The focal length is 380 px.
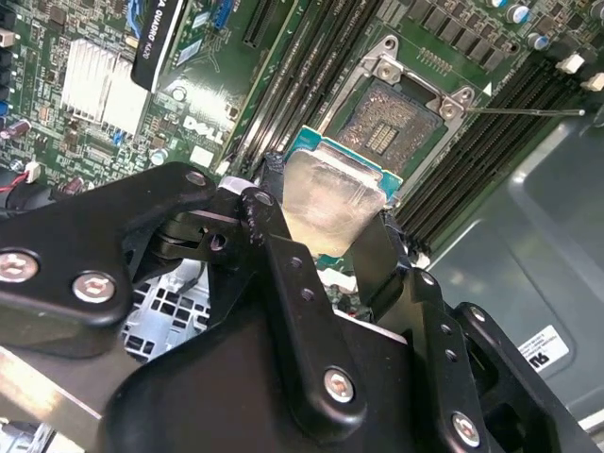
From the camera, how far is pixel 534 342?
0.189 m

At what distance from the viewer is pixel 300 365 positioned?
0.204 feet

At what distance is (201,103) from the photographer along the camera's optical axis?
226mm

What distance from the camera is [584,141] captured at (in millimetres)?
216

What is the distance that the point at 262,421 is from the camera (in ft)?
0.189

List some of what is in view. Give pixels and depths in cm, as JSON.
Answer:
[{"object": "thin lever rod", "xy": [528, 112], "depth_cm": 22.0}]

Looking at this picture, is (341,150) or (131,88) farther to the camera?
(131,88)

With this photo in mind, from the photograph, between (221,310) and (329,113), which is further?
(329,113)

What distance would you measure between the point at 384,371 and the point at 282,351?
0.083ft

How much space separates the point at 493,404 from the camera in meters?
0.094

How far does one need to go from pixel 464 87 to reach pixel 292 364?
0.686ft

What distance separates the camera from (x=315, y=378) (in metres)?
0.060

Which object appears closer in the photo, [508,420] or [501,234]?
[508,420]

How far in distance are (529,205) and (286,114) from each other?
160 millimetres

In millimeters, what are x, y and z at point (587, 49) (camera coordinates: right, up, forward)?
(158, 97, 204)

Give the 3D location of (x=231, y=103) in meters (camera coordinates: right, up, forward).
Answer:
(-0.041, 0.073, 0.226)

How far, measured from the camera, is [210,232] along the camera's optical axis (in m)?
0.104

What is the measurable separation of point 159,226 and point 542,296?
0.196m
